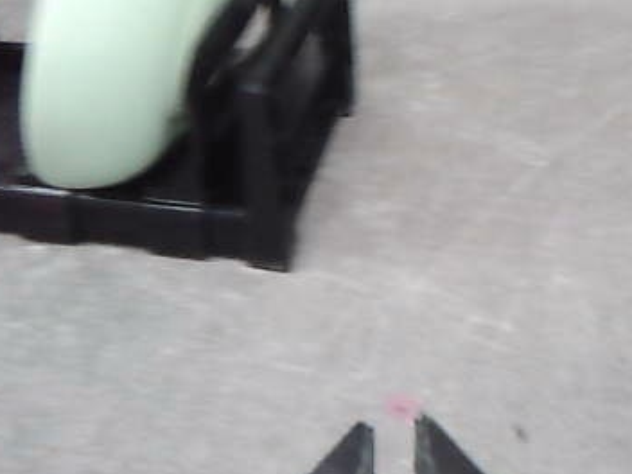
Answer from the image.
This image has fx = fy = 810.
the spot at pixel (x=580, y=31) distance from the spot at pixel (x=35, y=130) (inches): 11.7
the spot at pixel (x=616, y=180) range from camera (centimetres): 32.8
